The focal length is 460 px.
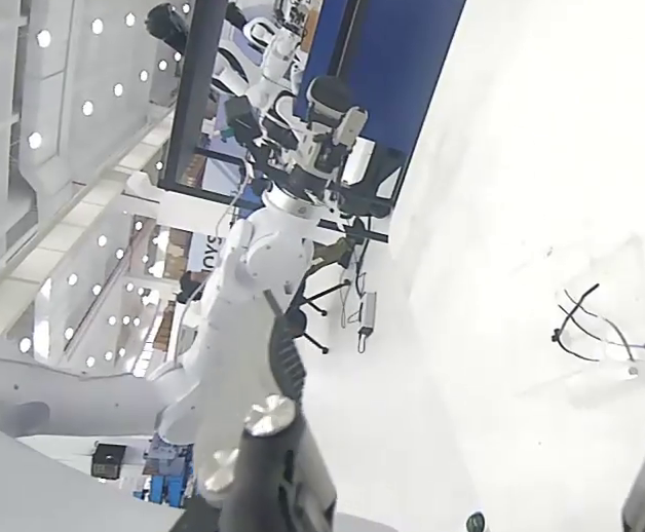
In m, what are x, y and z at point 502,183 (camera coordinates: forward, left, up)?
(0.454, -0.188, 0.088)

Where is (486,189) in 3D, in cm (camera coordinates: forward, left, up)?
(49.1, -18.3, 8.7)

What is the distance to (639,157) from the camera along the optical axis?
26.7 cm

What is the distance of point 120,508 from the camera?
1.755 feet

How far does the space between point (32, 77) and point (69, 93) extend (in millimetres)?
334

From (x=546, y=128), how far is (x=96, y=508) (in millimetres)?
551

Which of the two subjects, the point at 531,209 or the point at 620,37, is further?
the point at 531,209

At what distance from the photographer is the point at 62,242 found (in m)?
5.284

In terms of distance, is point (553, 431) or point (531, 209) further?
point (531, 209)

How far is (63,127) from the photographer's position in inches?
223.38

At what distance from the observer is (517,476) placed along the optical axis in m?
0.320

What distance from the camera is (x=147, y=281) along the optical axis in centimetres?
548.1

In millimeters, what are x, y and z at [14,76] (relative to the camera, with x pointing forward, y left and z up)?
(5218, 2447, 1654)

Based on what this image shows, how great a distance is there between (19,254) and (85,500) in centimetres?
524.0

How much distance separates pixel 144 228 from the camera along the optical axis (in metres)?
5.548

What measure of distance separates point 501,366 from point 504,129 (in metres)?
0.268

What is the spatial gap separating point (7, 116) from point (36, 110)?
0.898 ft

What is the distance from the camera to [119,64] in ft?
19.185

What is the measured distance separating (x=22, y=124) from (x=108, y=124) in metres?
0.733

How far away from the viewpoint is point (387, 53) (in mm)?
1578
